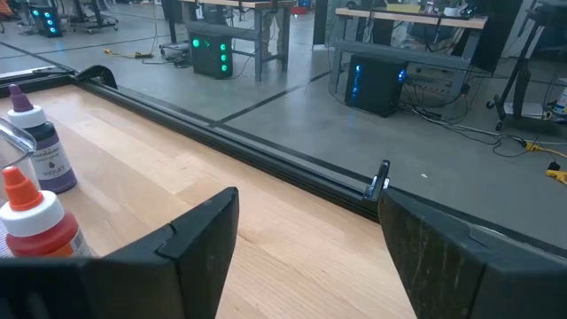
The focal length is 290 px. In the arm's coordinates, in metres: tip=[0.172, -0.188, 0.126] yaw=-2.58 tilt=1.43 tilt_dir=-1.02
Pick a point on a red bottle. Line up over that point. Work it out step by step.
Red bottle: pixel (34, 220)
Where the gripper would land: below the picture
Error right in the picture ≈ -0.155 m
Error up in the picture ≈ 0.041 m
Picture right, in the arm's axes = (cos(yaw), sin(yaw)) = (cos(-2.58), sin(-2.58)) = (-0.846, -0.533)
Picture up, in the arm's axes = (-sin(yaw), cos(yaw)) = (0.533, -0.846)
Move = error right × picture right + error up × picture up = -0.155 × (-0.846, -0.533) + 0.041 × (0.533, -0.846) = (0.153, 0.048) m
New position = tip + move = (0.172, -0.188) + (0.153, 0.048) = (0.325, -0.140) m
Length of the move = √(0.153² + 0.048²) = 0.160 m
Already lined up (within 0.02 m)? 0.160 ≥ 0.02, so no
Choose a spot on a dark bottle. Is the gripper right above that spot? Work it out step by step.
Dark bottle: pixel (57, 163)
Where the gripper would land: below the picture
Error right in the picture ≈ -0.254 m
Error up in the picture ≈ 0.181 m
Picture right, in the arm's axes = (cos(yaw), sin(yaw)) = (cos(-2.58), sin(-2.58)) = (-0.846, -0.533)
Picture up, in the arm's axes = (-sin(yaw), cos(yaw)) = (0.533, -0.846)
Move = error right × picture right + error up × picture up = -0.254 × (-0.846, -0.533) + 0.181 × (0.533, -0.846) = (0.311, -0.018) m
New position = tip + move = (0.172, -0.188) + (0.311, -0.018) = (0.483, -0.206) m
Length of the move = √(0.311² + (-0.018)²) = 0.312 m
Lined up (within 0.02 m)? 0.312 ≥ 0.02, so no
